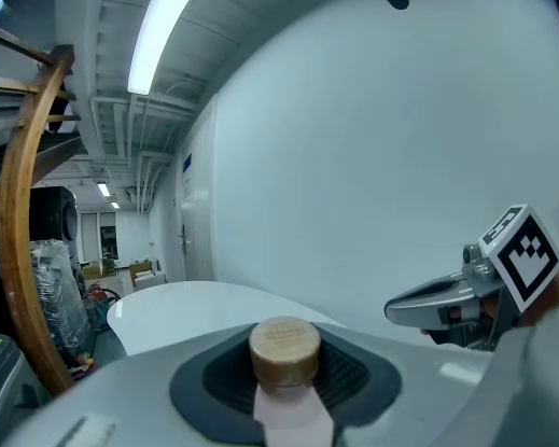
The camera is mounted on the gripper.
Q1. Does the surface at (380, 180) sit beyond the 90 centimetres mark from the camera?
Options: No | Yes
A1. No

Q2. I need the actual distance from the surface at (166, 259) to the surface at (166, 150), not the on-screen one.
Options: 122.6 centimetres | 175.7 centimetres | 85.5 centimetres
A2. 175.7 centimetres

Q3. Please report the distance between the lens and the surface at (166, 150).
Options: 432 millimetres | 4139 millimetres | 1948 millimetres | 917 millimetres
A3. 1948 millimetres

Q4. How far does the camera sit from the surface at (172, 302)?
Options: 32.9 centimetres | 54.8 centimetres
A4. 54.8 centimetres

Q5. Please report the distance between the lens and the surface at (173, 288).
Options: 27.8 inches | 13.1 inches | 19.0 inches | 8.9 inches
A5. 27.8 inches

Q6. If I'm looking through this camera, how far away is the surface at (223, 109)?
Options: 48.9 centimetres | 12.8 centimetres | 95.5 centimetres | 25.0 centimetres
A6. 95.5 centimetres

